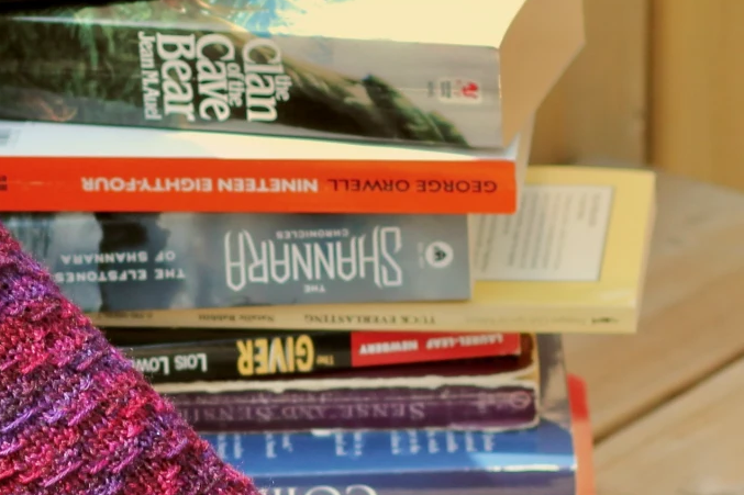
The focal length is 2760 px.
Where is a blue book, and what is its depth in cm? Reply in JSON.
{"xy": [422, 475], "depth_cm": 84.4}
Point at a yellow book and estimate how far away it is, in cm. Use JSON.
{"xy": [513, 269], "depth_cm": 86.6}
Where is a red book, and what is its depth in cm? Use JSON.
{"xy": [224, 171], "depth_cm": 84.2}
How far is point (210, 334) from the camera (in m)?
0.87
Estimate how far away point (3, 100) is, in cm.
86.9
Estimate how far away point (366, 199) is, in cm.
83.9
